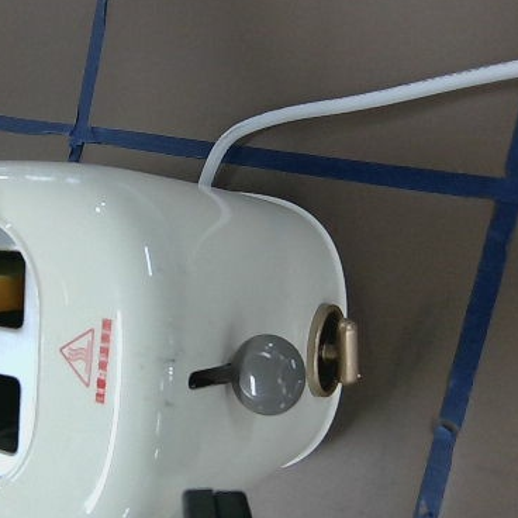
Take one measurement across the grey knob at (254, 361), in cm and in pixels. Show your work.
Physical span ~ 2.1 cm
Edges: (240, 400), (265, 334)
Span in the image = sqrt((265 - 240)**2 + (400 - 334)**2) = 71 px
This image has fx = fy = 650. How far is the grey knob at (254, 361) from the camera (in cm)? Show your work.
Distance from the camera = focal length * physical span / span in the image = 650 * 2.1 / 71 = 19.2 cm
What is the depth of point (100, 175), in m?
0.21
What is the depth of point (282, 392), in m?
0.19
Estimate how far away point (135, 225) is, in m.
0.19
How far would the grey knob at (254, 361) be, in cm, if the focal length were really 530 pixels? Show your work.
Distance from the camera = focal length * physical span / span in the image = 530 * 2.1 / 71 = 15.7 cm
